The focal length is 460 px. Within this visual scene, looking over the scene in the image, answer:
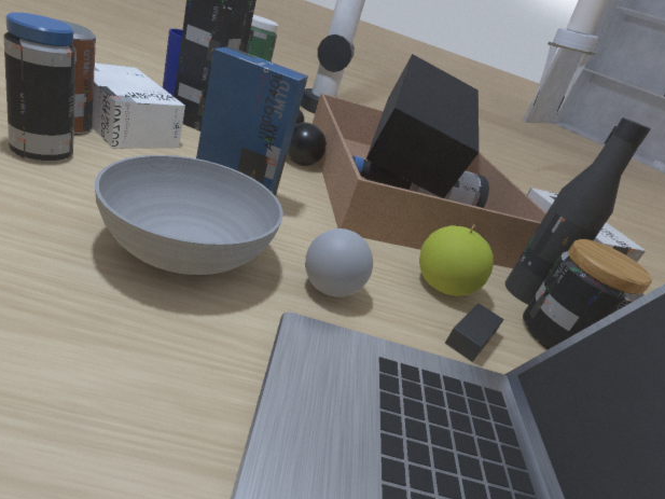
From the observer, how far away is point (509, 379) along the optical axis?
41.0 cm

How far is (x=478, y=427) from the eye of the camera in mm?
349

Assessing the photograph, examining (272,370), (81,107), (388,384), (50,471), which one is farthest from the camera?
(81,107)

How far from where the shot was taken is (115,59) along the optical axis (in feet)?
2.991

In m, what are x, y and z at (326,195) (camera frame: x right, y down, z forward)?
(-0.009, -0.078, 0.664)

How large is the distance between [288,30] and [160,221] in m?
1.937

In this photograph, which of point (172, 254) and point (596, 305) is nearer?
point (172, 254)

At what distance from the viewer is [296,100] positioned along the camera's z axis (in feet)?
1.663

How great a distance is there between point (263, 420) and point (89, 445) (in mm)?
100

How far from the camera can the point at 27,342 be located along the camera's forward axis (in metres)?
0.308

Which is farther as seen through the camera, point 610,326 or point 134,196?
point 134,196

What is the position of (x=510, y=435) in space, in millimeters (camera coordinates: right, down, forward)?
(136, 143, 352)

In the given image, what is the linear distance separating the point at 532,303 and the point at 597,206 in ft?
0.415

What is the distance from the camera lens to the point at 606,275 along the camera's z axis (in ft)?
1.452

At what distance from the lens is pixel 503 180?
2.507 ft

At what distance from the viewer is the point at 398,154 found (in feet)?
2.049

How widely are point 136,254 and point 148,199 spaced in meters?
0.105
